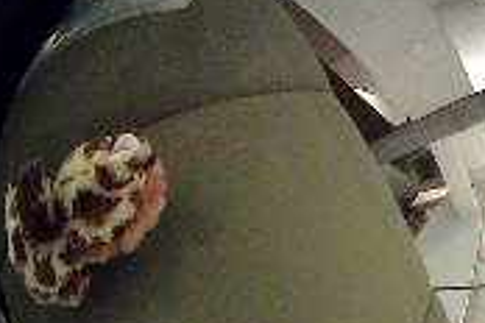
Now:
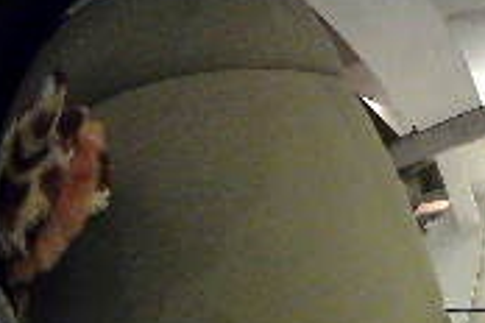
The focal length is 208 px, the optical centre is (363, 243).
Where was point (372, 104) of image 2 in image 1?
[366, 96]
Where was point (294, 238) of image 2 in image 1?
[290, 229]
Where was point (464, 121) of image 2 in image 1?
[457, 109]
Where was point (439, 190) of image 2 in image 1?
[436, 178]
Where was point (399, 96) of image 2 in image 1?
[393, 86]
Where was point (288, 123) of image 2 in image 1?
[281, 142]
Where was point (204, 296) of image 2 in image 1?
[230, 271]
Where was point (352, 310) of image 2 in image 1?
[339, 283]
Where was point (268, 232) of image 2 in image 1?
[272, 226]
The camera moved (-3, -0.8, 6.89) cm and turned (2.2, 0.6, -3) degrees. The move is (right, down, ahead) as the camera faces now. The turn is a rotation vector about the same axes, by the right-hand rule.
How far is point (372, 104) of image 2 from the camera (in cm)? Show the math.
Same point in image 1: (366, 96)
Lens distortion: too large to triangulate
Depth by eye: about 451.3 cm
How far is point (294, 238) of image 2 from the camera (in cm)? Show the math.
Same point in image 1: (290, 229)
Lens distortion: small
With the camera's turn undone = (290, 229) rotated by (-2.2, -0.6, 3) degrees = (288, 233)
Disparity in x = 288 - 294 = -6 px, too small to triangulate
Depth by eye: about 19.0 cm
